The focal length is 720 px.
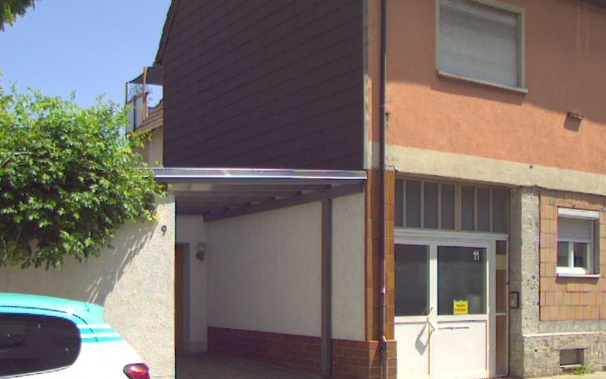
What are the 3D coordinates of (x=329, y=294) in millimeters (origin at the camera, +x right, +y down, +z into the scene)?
(405, 1592, 11350)

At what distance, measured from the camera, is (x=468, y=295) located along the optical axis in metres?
12.9

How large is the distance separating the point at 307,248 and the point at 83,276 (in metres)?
4.39

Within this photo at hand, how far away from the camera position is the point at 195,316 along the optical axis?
47.9 ft

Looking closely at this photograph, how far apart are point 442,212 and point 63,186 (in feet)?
22.2

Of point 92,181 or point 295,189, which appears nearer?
point 92,181

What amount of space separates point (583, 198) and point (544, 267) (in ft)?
5.62

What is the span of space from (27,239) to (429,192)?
665 cm

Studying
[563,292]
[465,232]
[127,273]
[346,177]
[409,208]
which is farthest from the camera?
[563,292]

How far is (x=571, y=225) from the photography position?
14.1m

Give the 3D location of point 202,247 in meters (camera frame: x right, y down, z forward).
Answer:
(-2.09, 1.15, 14.83)

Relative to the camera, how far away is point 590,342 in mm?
13904

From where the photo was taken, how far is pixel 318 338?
1135 centimetres

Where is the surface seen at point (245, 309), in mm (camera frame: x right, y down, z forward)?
(-1078, 2168, 13354)

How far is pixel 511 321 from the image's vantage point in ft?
42.2

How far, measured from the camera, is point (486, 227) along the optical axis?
42.2ft

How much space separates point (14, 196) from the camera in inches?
298

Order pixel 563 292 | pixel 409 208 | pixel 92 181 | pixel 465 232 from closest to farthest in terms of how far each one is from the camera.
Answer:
pixel 92 181 < pixel 409 208 < pixel 465 232 < pixel 563 292

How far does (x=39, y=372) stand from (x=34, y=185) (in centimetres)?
415

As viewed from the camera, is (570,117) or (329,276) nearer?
(329,276)

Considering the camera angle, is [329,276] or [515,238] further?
[515,238]

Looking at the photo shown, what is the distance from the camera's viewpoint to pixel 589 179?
46.8 ft

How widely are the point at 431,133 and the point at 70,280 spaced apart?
246 inches
